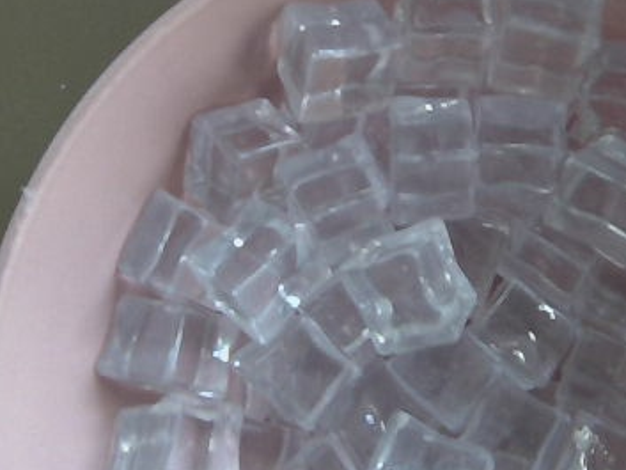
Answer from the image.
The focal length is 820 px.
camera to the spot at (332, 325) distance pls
Looks like 20.1 cm.
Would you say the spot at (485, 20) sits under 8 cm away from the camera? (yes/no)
No.
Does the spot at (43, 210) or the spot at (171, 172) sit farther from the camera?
I'd go with the spot at (171, 172).
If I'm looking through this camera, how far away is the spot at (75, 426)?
It's about 19.6 cm away.
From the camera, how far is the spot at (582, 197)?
17.9 cm.
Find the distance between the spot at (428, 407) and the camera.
I'd say 19.8 cm.
